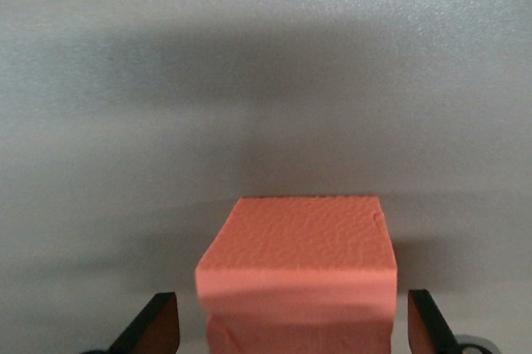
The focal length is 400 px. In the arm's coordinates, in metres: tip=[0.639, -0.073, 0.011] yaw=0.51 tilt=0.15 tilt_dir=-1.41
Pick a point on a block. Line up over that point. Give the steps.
Block: pixel (295, 276)
Spot straight below the gripper: (294, 300)
Gap right in the picture ≈ 0.005 m
Gap up in the picture ≈ 0.033 m
Picture right, in the arm's axes = (cos(yaw), sin(yaw)) = (cos(0.51), sin(0.51)) = (0.873, 0.488)
Picture up, in the arm's axes = (-sin(yaw), cos(yaw)) = (-0.488, 0.873)
Move = gap right × picture right + gap up × picture up = 0.005 × (0.873, 0.488) + 0.033 × (-0.488, 0.873) = (-0.012, 0.031) m
New position = tip + move = (0.639, -0.073) + (-0.012, 0.031) = (0.627, -0.042) m
Length of the move = √((-0.012)² + 0.031²) = 0.033 m
Lined up before moving (within 0.02 m)? 0.033 ≥ 0.02, so no
